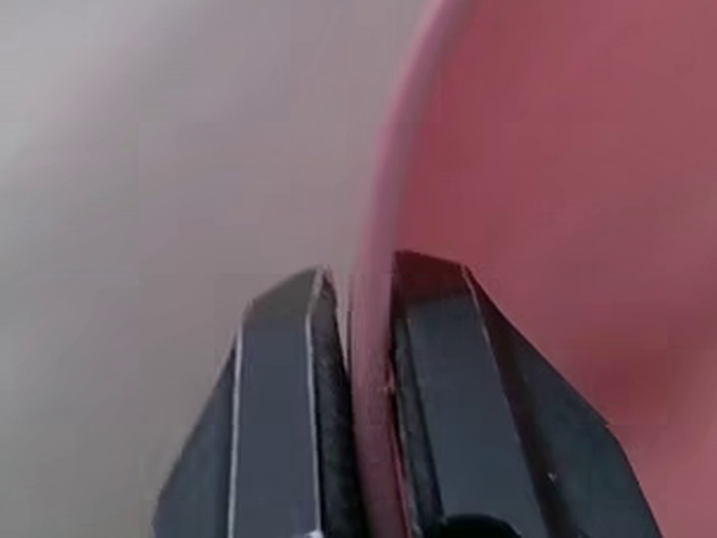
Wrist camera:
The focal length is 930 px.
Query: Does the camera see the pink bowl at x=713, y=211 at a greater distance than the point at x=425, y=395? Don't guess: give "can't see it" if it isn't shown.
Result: yep
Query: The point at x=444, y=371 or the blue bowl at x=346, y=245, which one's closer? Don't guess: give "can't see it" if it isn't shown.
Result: can't see it
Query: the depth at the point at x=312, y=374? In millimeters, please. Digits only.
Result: 74
